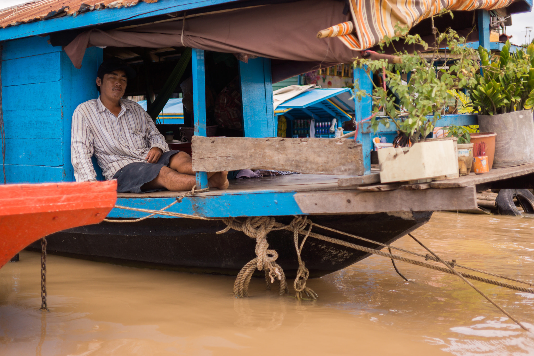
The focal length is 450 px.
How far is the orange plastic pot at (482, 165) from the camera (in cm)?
284.0
